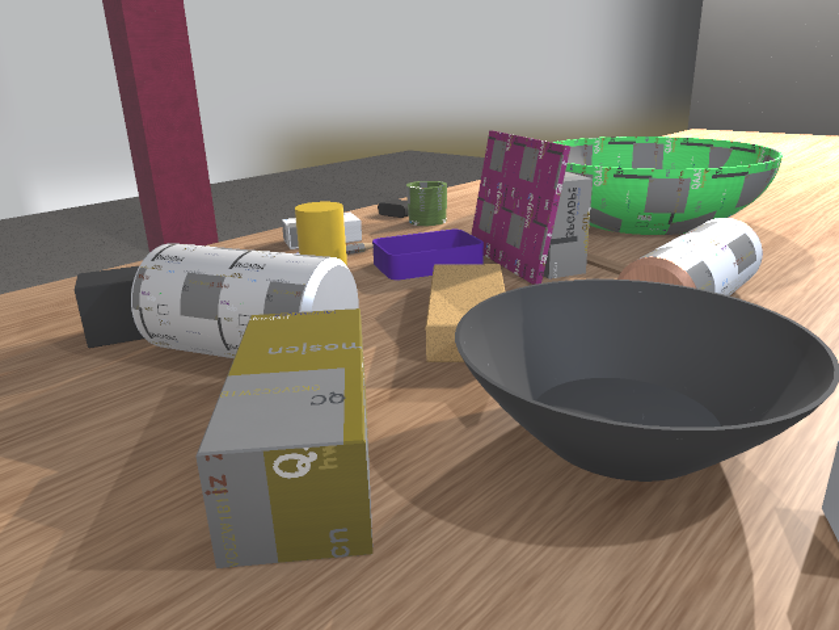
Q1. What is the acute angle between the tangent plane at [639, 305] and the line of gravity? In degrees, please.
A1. 35

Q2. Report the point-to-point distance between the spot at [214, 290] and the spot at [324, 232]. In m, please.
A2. 0.180

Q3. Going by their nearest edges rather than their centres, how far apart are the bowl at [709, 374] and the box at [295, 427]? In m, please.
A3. 0.042

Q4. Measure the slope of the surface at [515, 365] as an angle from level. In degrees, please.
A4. 48

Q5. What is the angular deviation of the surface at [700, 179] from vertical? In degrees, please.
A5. 7

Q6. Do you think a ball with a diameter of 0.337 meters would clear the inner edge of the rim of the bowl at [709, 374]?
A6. No.

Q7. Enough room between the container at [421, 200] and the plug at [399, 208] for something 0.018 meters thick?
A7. No.

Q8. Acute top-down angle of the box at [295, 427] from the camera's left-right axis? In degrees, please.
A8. 84

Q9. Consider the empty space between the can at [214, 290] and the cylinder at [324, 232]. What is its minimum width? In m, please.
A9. 0.112

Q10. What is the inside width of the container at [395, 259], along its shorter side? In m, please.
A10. 0.055

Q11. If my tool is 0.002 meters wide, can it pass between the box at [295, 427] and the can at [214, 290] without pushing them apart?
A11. Yes.

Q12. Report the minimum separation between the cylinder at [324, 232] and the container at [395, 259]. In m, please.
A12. 0.024

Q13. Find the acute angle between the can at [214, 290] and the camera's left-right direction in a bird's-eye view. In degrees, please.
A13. 21

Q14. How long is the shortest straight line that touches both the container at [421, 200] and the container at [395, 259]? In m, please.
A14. 0.101

